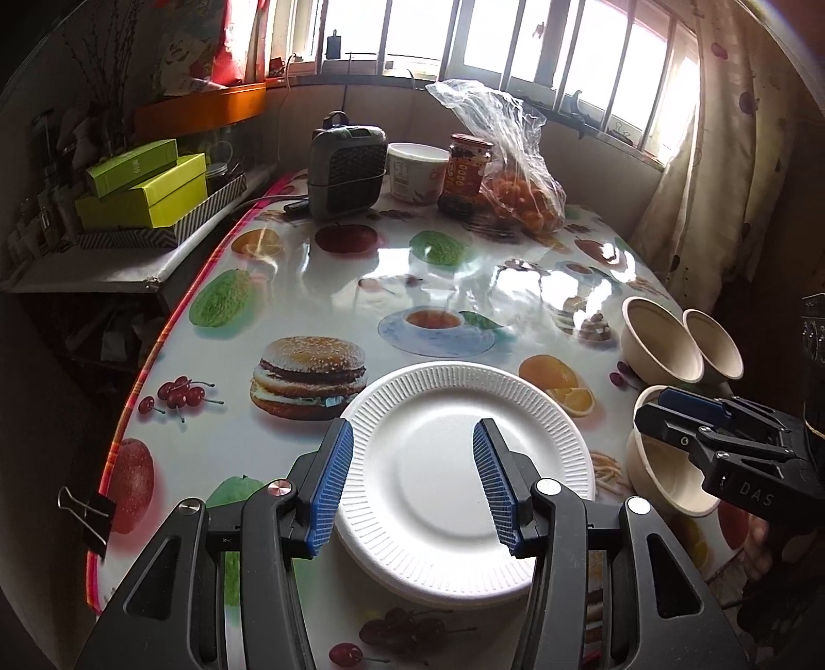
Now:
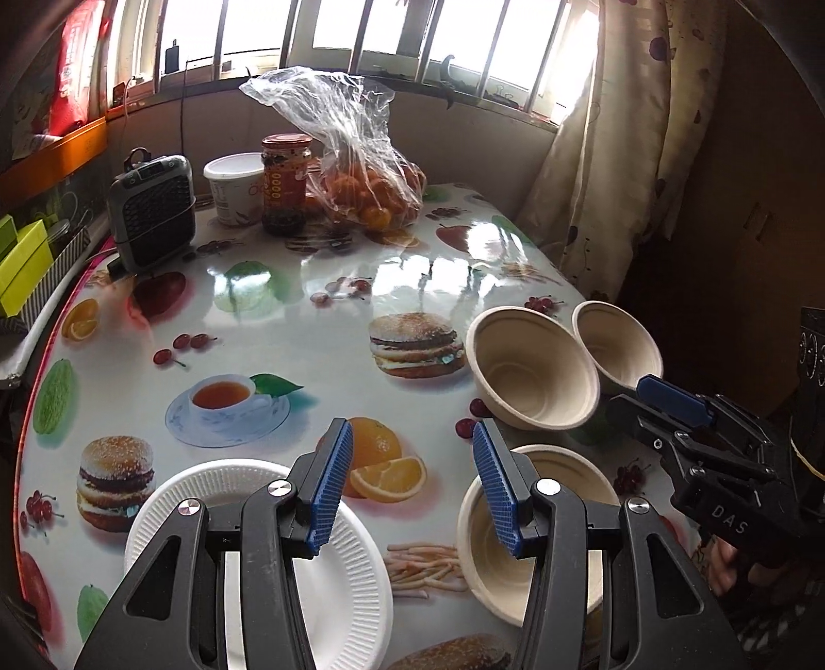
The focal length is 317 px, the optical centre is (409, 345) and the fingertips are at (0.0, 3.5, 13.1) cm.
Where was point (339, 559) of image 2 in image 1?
[552, 441]
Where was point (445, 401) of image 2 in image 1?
[601, 358]
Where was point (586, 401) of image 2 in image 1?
[694, 377]
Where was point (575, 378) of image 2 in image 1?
[685, 360]
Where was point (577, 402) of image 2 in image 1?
[687, 377]
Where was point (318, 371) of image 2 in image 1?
[512, 318]
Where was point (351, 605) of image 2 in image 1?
[564, 474]
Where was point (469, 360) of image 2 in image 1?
[615, 333]
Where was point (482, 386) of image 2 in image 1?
[637, 347]
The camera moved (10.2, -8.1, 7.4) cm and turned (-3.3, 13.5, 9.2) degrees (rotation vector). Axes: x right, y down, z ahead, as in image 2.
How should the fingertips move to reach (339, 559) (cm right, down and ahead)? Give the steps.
Match in image 1: (552, 441)
Lens distortion: too large to triangulate
Depth ≈ 15.3 cm
Right of the camera ≈ -4.2 cm
Down from the camera ≈ 12.7 cm
Offset = (right, down, depth) - fingertips = (-4.2, 12.7, 15.3) - (0.0, 3.5, 13.1) = (-4.2, 9.2, 2.2) cm
If I closed now, would that point be between the fingertips? no
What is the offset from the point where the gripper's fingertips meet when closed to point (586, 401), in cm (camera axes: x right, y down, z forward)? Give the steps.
Match in image 1: (694, 377)
Lens distortion: too large to triangulate
Depth ≈ 24.0 cm
Right of the camera ≈ 15.2 cm
Down from the camera ≈ 4.9 cm
Offset = (right, down, depth) - fingertips = (15.2, 4.9, 24.0) - (0.0, 3.5, 13.1) = (15.2, 1.4, 10.9) cm
If I closed now, would that point be between the fingertips? no
